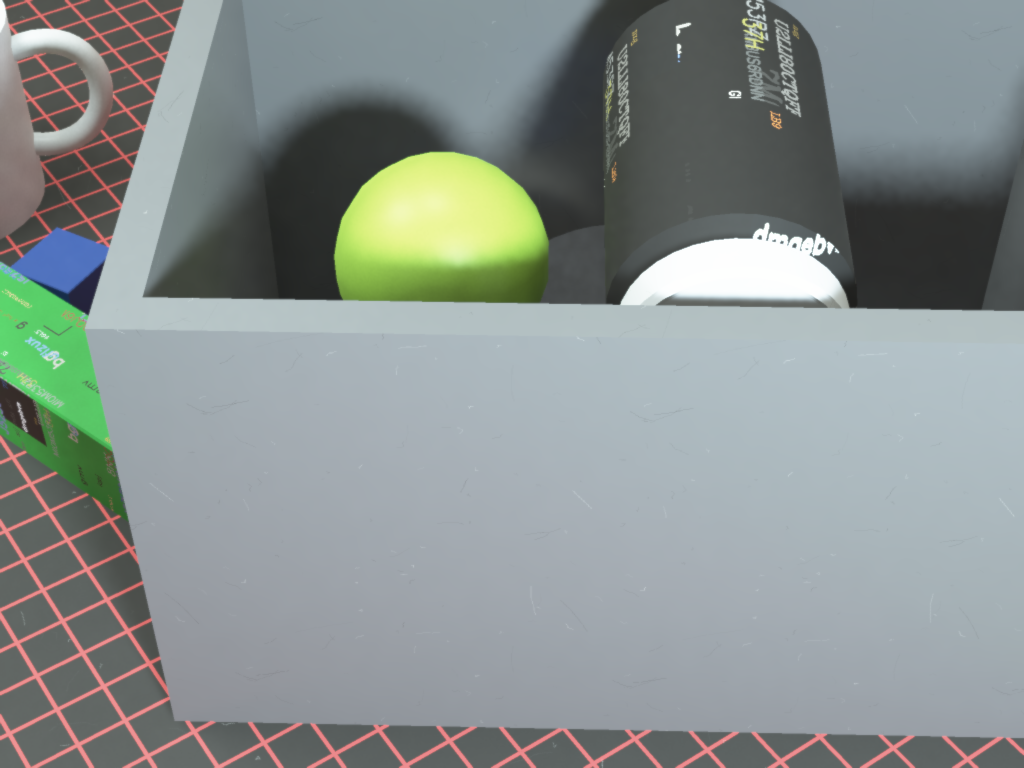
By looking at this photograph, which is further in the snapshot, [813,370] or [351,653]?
[351,653]

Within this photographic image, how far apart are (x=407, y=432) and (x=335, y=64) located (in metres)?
0.19

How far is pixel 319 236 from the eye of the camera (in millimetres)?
662

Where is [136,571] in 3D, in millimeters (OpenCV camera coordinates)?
(-131, 65, 606)

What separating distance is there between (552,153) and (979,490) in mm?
223

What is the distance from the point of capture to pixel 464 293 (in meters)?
0.50

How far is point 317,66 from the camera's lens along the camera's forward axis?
0.61 m

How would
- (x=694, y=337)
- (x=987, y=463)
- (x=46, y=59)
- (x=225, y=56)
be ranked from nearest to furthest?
(x=694, y=337) → (x=987, y=463) → (x=225, y=56) → (x=46, y=59)

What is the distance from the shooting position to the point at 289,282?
67.8cm

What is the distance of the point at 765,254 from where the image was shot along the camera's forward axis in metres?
0.46

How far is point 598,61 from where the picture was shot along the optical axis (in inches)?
23.80

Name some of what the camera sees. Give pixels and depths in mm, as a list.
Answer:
- mug (16, 120): 722 mm

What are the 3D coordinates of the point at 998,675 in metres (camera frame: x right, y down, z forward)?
(0.149, 0.089, 0.534)

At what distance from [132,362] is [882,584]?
0.22m

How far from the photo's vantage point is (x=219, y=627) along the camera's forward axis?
0.53 m

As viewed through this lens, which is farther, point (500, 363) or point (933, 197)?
point (933, 197)

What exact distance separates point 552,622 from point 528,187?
0.619ft

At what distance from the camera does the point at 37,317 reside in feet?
2.12
